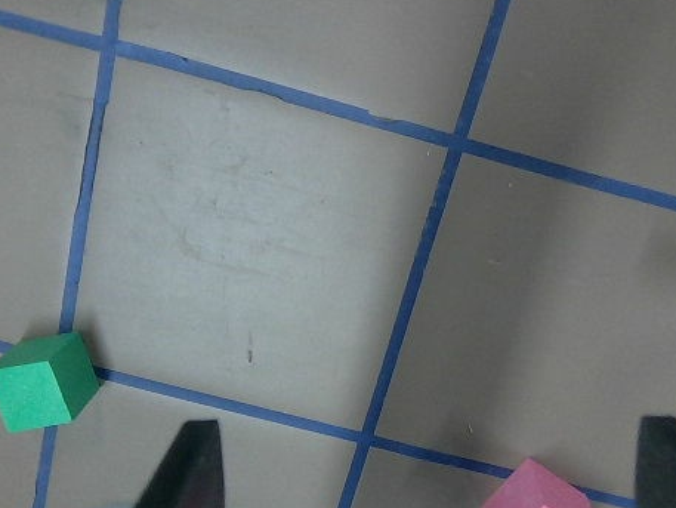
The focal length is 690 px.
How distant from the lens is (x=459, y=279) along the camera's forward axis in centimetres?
49.2

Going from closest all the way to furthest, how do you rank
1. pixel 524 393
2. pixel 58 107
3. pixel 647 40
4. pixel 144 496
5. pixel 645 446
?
pixel 144 496 < pixel 645 446 < pixel 647 40 < pixel 58 107 < pixel 524 393

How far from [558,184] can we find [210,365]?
28.5cm

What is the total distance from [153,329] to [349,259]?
0.513 feet

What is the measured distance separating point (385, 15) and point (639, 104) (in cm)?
17.7

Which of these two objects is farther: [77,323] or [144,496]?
[77,323]

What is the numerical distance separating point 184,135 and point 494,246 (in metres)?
0.227

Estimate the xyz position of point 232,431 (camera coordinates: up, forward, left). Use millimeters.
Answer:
(-138, 542, 81)

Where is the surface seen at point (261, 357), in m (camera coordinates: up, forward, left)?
(-0.078, 0.522, 0.057)

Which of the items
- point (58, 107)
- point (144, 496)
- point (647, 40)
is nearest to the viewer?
point (144, 496)

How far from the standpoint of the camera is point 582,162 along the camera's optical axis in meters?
0.461

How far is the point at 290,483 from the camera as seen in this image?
1.814 feet

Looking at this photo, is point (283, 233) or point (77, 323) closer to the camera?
point (283, 233)

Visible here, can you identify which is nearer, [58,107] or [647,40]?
[647,40]

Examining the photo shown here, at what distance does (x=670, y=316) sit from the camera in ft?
1.605

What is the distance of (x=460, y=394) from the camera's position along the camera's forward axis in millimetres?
519

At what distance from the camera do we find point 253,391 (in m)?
0.531

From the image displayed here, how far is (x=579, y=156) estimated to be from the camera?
460 millimetres

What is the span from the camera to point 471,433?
20.80 inches

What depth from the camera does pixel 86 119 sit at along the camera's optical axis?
477 millimetres

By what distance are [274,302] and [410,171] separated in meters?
0.138

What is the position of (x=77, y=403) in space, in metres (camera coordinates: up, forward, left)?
(-0.105, 0.498, 0.183)

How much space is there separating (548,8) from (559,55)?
3.1 cm
